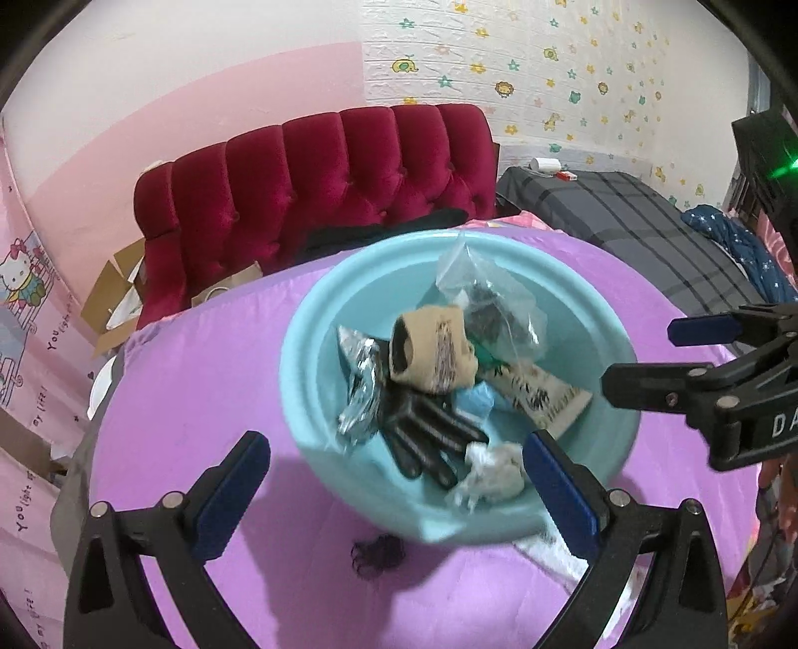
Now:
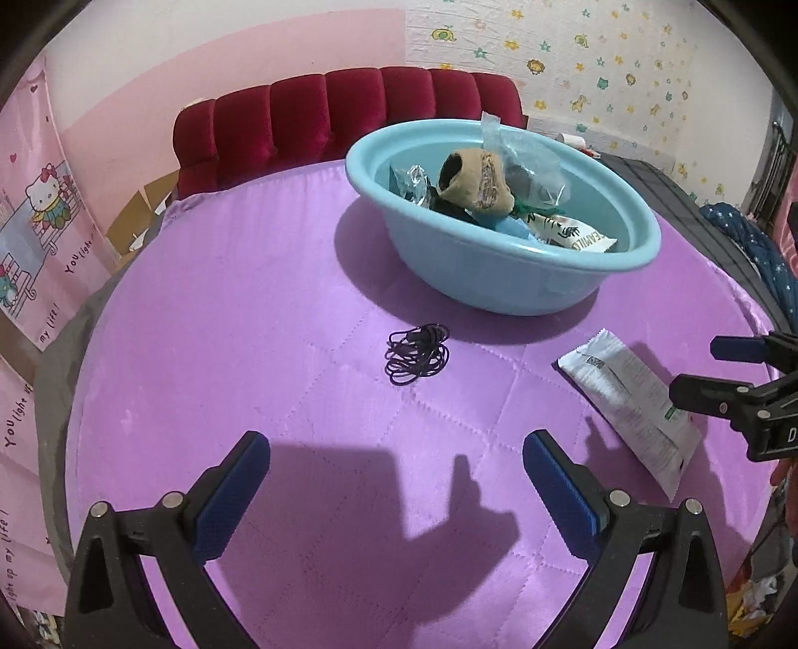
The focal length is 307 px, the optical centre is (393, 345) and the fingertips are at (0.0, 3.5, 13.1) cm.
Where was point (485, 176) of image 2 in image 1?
[442, 352]
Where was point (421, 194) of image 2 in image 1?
[370, 382]
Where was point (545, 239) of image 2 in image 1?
[512, 403]
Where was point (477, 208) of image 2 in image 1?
[433, 392]
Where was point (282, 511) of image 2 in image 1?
out of view
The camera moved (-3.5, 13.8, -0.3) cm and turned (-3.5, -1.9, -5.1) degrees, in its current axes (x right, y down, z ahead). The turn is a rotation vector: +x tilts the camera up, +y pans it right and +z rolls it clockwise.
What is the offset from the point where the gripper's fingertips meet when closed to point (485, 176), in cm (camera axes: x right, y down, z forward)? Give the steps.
Same point in image 1: (442, 352)
Lens distortion: too large to triangulate
Estimated depth ≈ 22.1 cm
Right of the camera ≈ 7.7 cm
Down from the camera ≈ -14.1 cm
From the fingertips = (right, down, depth) − fingertips = (7.7, -14.1, 22.1) − (0.0, 3.5, 13.1) = (7.7, -17.6, 9.0) cm
Between the fingers? no
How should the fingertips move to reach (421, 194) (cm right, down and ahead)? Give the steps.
Same point in image 1: (370, 382)
Lens distortion: too large to triangulate
Estimated depth ≈ 23.0 cm
Right of the camera ≈ 2.3 cm
Down from the camera ≈ -12.3 cm
From the fingertips = (right, down, depth) − fingertips = (2.3, -12.3, 23.0) − (0.0, 3.5, 13.1) = (2.3, -15.8, 9.9) cm
Between the fingers? no
